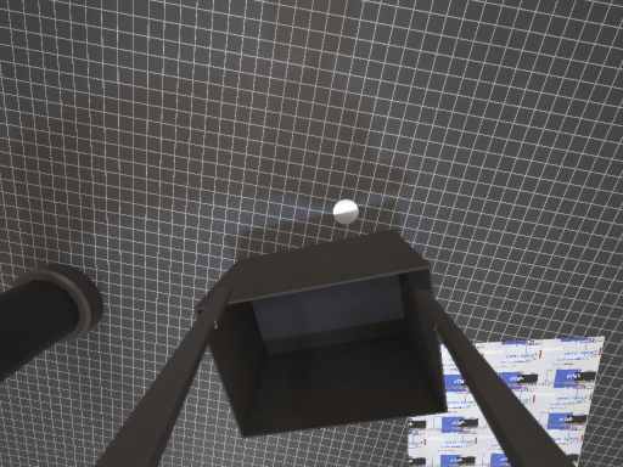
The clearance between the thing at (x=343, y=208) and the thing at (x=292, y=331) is 1.5 centimetres.
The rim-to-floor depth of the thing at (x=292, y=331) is 9.6 centimetres.
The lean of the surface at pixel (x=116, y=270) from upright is 90°.
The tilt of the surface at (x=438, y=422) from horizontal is 0°.
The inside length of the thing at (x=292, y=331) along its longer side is 16.2 centimetres.
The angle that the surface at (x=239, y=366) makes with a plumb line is 0°.
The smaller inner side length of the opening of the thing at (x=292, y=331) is 11.9 centimetres.
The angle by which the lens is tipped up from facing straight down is 15°.
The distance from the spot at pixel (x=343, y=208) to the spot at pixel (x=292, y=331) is 15.2 centimetres.
